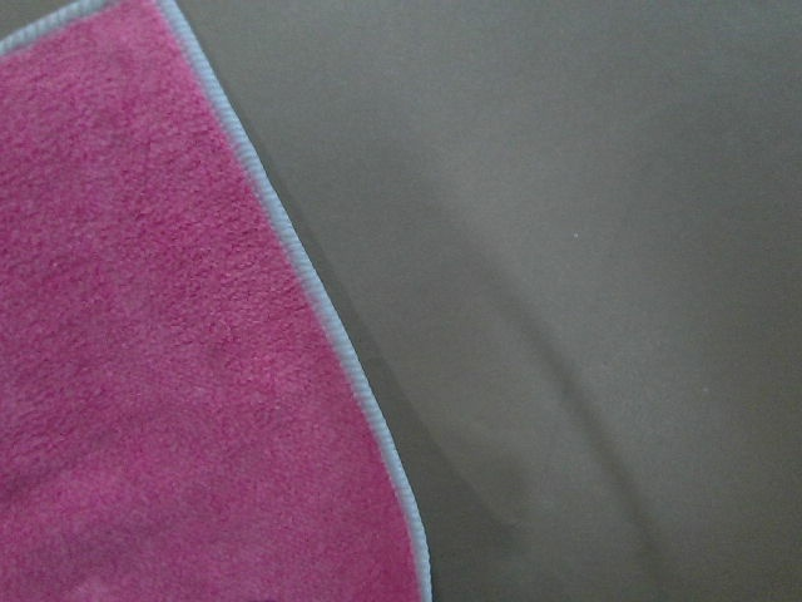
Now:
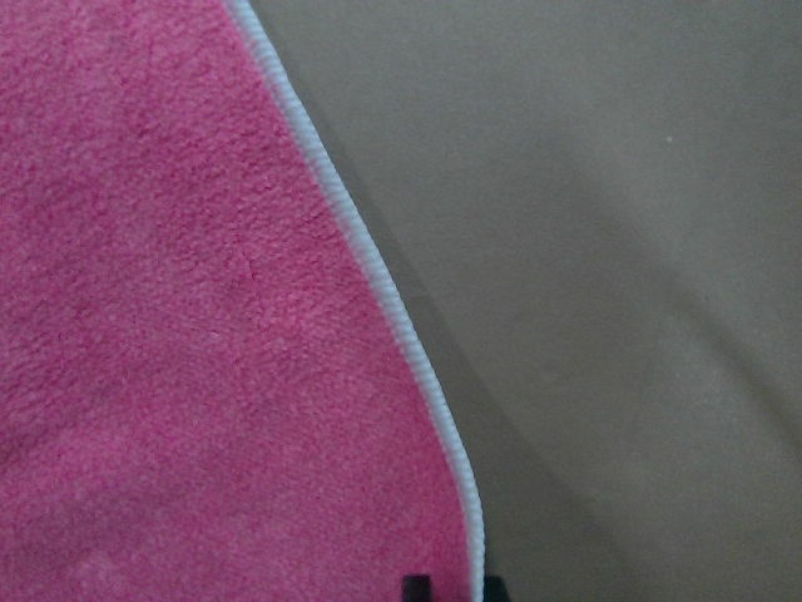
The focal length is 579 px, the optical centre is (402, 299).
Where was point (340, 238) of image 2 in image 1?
[308, 309]
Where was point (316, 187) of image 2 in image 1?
[289, 266]
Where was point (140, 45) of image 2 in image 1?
[139, 143]
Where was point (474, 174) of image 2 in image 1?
[420, 258]
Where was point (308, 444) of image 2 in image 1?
[279, 481]
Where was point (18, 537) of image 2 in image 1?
[20, 566]
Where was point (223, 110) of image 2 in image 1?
[210, 200]
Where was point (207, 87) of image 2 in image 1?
[196, 180]
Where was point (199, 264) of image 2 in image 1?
[187, 328]
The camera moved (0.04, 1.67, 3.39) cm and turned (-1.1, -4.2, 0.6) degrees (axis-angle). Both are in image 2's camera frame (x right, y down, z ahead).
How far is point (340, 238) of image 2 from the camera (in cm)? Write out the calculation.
In image 1: (308, 309)
Lens distortion: small
With the camera's turn undone = (308, 309) rotated by (1.1, 4.2, -0.6) degrees = (351, 299)
Disparity in y = 299 - 238 = 61 px
Pixels from centre = 299 - 299 = 0 px
Depth = (focal length · move down - pixels from centre · move ahead) / disparity = (579 · 1.67 - 0 · 3.39) / 61 = (966.93 - 0) / 61 = 966.93 / 61 = 15.9 cm
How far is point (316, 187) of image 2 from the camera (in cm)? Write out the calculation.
In image 1: (289, 266)
Lens distortion: small
With the camera's turn undone = (289, 266) rotated by (1.1, 4.2, -0.6) degrees = (332, 256)
Disparity in y = 256 - 187 = 69 px
Pixels from centre = 256 - 299 = -43 px
Depth = (focal length · move down - pixels from centre · move ahead) / disparity = (579 · 1.67 - (-43) · 3.39) / 69 = (966.93 - (-145.77)) / 69 = 1112.7 / 69 = 16.1 cm
